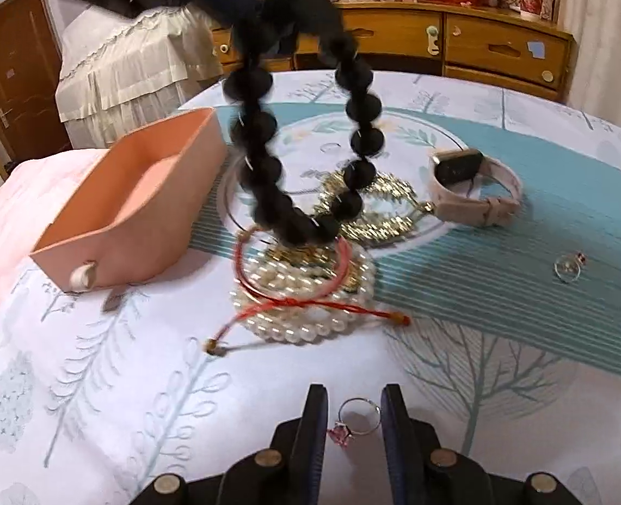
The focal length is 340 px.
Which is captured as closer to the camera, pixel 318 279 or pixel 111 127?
pixel 318 279

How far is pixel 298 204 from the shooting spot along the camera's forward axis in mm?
230

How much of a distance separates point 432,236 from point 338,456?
13.2 cm

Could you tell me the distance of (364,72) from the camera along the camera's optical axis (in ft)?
0.37

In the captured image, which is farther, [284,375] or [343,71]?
[284,375]

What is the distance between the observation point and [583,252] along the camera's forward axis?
0.523 ft

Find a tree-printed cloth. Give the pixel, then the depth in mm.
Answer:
(460, 368), 131 mm

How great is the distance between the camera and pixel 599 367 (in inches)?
4.37

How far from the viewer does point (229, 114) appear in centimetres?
38.9

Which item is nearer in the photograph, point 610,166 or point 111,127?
point 610,166

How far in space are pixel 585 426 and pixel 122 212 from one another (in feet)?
1.23

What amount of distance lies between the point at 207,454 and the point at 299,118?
31.3 cm

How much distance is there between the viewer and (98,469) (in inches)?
4.94

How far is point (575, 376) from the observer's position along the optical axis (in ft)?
0.37

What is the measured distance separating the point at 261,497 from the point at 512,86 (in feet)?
3.34

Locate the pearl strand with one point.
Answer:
(309, 318)

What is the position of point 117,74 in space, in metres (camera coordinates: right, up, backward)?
(-0.946, 0.891, -1.251)

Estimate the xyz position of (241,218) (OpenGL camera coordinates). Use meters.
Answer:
(-0.049, 0.024, -0.232)

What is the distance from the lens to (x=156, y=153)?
0.33 meters

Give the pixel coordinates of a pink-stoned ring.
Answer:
[358,418]

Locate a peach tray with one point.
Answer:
[133, 211]
